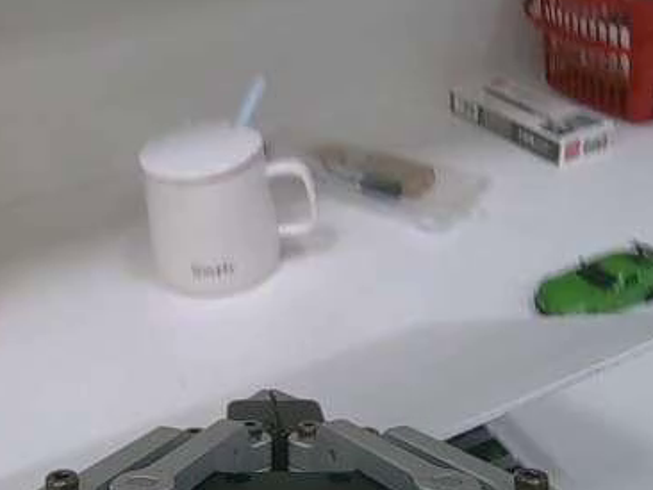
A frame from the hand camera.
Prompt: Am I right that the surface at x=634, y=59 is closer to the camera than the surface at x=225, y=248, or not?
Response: no

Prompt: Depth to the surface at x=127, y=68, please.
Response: Maybe 60.3 cm.

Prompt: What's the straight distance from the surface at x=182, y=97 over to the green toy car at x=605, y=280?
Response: Somewhere around 38.7 cm.

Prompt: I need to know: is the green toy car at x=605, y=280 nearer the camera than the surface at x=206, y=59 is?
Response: yes

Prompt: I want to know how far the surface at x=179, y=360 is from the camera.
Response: Maybe 43.4 cm.

